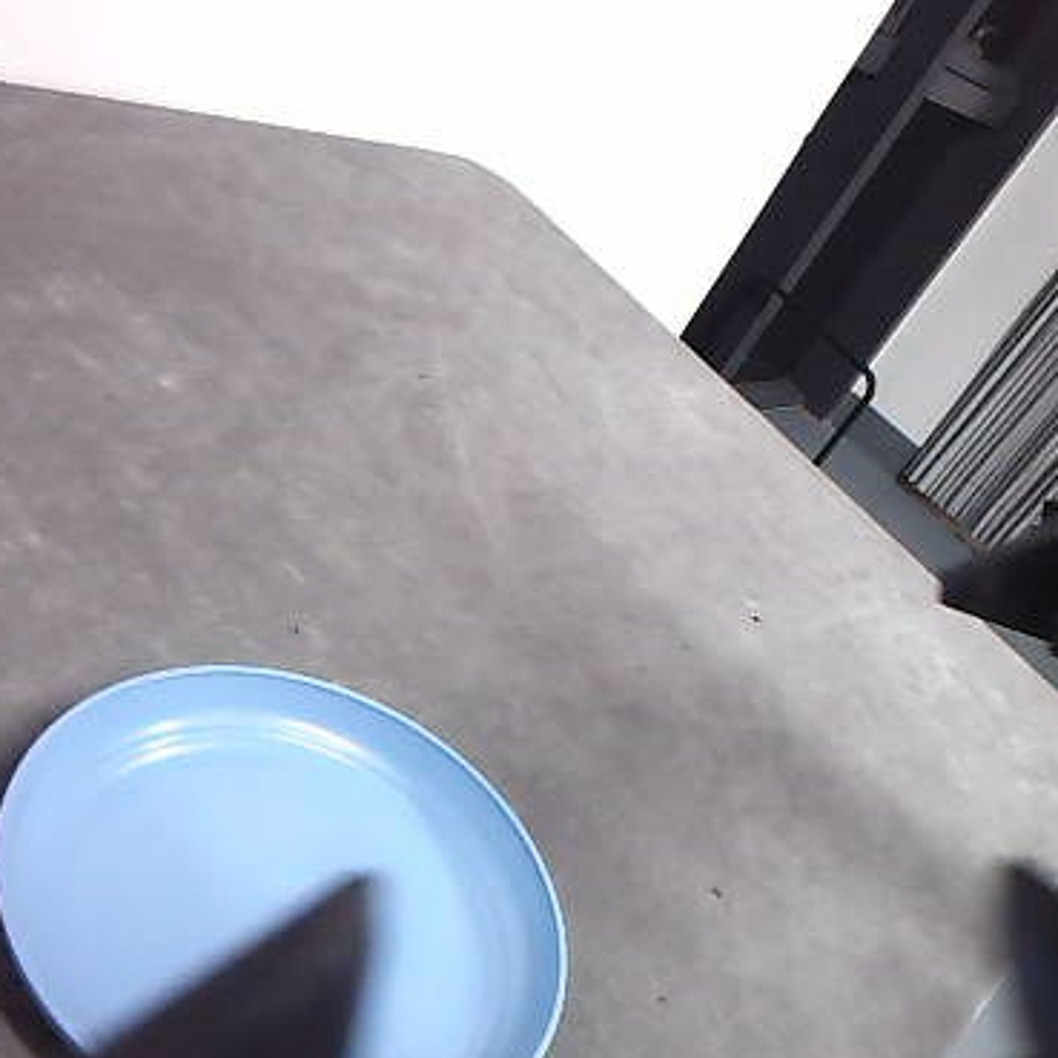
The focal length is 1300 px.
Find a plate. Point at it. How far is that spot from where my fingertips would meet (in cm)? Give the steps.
Where the fingertips would meet: at (703, 901), depth ≈ 12.3 cm
Plate: at (190, 804), depth ≈ 46.9 cm
Forward = object depth − fingertip depth = 46.9 − 12.3 = 34.6 cm
Right of the fingertips ≈ -18.1 cm
Down from the fingertips ≈ 4.8 cm
Distance = √(forward² + right² + down²) = √(34.6² + (-18.1)² + 4.8²) = 39.3 cm
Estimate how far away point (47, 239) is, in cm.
69.5
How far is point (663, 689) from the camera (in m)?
0.712
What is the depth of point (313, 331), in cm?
78.5
